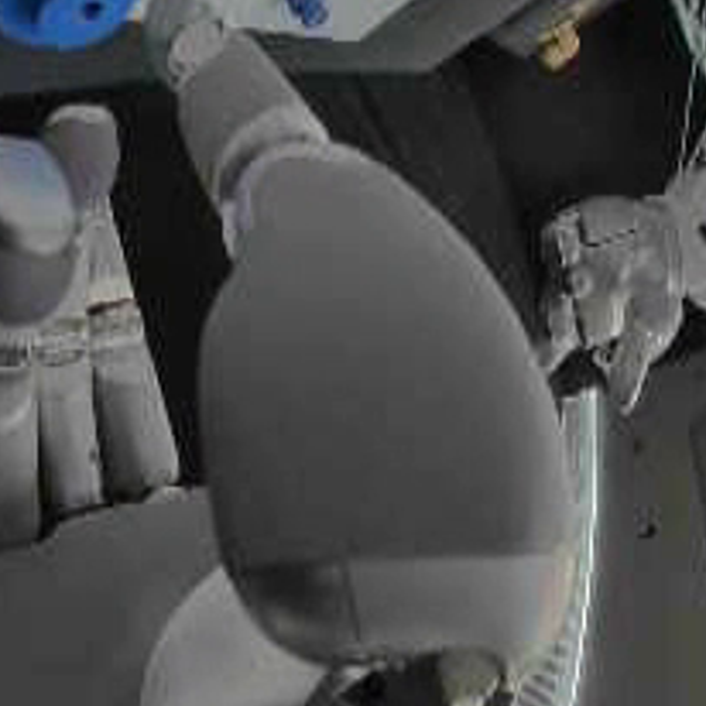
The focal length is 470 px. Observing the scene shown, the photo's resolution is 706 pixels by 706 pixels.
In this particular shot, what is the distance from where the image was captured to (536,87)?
8.174ft

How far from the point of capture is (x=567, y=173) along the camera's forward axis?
2.617 m

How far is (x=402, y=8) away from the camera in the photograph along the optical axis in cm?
36.3

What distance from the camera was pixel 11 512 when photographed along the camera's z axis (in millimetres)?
72

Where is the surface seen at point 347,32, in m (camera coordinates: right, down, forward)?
(0.006, -0.198, 0.333)

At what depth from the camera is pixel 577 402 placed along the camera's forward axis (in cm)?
300.6

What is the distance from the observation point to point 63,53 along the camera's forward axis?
6.25 inches

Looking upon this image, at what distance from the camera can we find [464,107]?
2270 mm

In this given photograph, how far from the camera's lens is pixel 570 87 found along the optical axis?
240.6 centimetres

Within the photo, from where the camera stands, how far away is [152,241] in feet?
2.036

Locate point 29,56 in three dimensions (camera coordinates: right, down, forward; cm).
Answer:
(-13.3, -10.0, 14.4)
